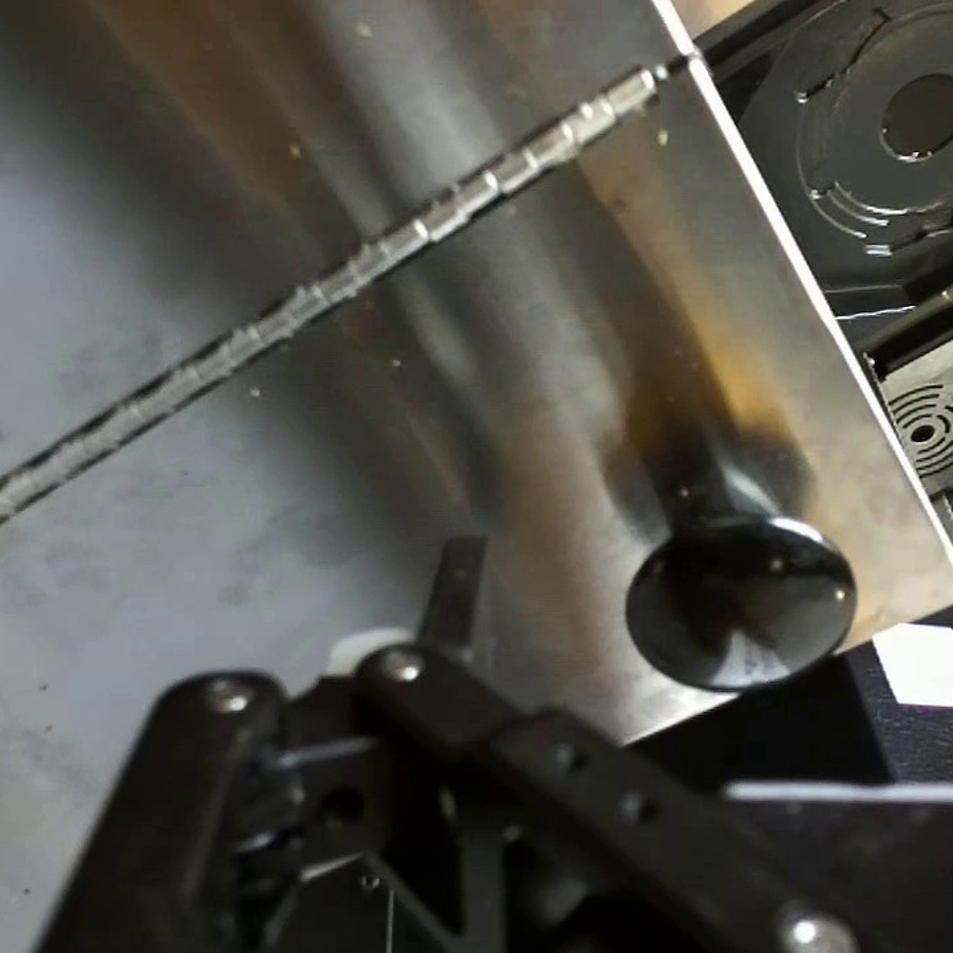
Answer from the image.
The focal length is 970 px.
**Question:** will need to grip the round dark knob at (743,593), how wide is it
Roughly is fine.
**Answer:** Roughly 4 cm.

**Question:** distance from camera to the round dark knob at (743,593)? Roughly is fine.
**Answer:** 16 cm.

